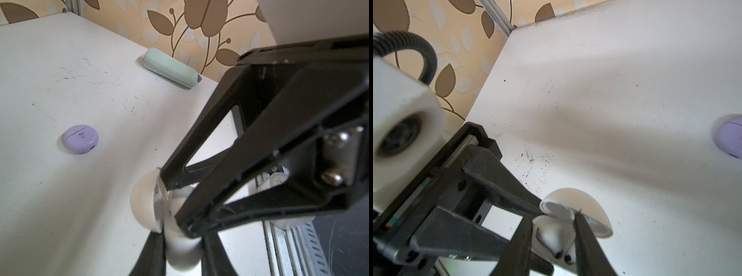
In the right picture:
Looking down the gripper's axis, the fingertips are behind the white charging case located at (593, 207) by 1cm.
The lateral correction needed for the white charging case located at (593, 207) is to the right.
